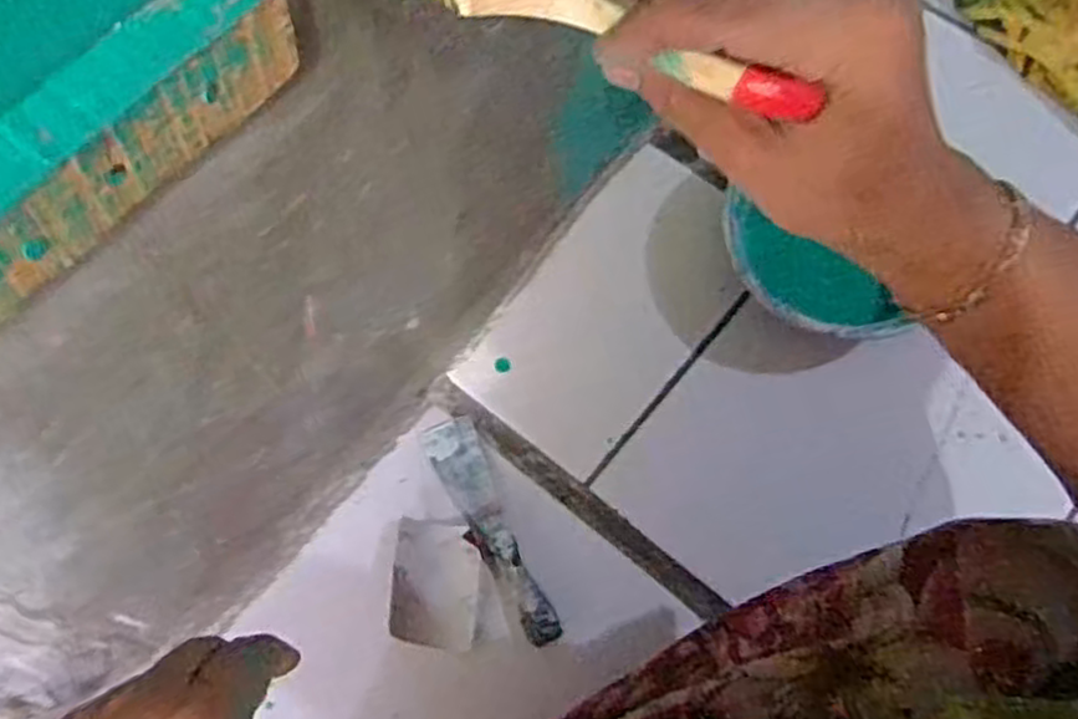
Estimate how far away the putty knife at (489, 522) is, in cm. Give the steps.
Opposite edges: (440, 423), (550, 644)
Real size across the view ≈ 20.6 cm
Size in the image = √((550 − 440)² + (644 − 423)²) = 247 px
Focal length ≈ 860 px
Distance from the camera = focal length × real size ÷ size in the image = 860 × 20.6 ÷ 247 = 71.7 cm
